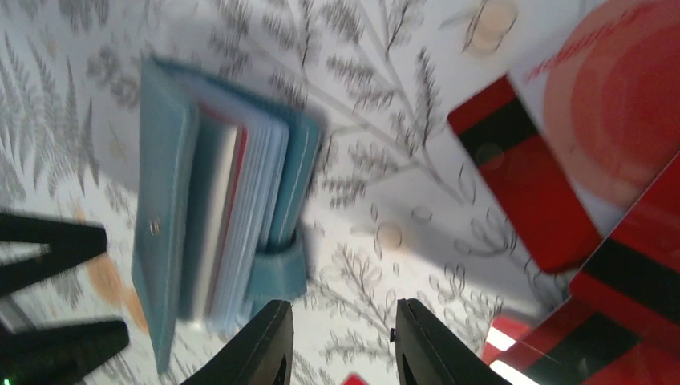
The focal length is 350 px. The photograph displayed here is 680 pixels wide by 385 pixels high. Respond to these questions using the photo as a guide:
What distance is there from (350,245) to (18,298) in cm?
35.5

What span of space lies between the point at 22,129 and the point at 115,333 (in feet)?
0.655

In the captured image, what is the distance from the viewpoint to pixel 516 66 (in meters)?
0.088

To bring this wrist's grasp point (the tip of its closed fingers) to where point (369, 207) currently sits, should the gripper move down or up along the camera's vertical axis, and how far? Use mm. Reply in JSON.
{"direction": "up", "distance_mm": 30}

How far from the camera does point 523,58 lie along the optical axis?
0.284 ft

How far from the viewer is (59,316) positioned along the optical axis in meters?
0.271

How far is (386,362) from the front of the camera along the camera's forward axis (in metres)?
0.127

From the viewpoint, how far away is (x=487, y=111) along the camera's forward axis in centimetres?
9.3

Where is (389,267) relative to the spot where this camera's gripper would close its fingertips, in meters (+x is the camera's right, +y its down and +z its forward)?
(0.014, -0.009, 0.023)

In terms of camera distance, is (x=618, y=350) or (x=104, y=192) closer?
(x=618, y=350)

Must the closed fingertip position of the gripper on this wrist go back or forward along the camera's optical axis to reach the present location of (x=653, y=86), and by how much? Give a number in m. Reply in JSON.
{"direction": "back", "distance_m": 0.020}

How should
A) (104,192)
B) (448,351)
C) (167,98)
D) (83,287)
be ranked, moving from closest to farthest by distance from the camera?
(448,351), (167,98), (104,192), (83,287)

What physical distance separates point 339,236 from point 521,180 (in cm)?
6.2

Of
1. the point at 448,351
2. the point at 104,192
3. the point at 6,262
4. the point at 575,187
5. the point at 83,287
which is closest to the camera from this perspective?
the point at 448,351

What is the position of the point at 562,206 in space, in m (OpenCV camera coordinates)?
(0.058, 0.003, 0.089)

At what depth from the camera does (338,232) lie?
126 mm

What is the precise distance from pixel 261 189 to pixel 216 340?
0.102 meters

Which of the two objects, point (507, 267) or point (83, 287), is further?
point (83, 287)

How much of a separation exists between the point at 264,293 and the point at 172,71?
0.096 meters

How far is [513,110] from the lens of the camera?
0.296ft

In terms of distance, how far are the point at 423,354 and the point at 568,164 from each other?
60 millimetres

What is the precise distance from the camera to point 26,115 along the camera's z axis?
0.740ft

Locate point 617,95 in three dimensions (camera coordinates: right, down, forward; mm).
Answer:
(64, -23, 79)

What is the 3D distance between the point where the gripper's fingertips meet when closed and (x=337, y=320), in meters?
0.042

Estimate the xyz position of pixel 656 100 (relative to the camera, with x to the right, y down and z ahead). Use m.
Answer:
(0.070, -0.021, 0.076)

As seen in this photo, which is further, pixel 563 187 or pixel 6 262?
pixel 6 262

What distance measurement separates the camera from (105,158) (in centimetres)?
19.0
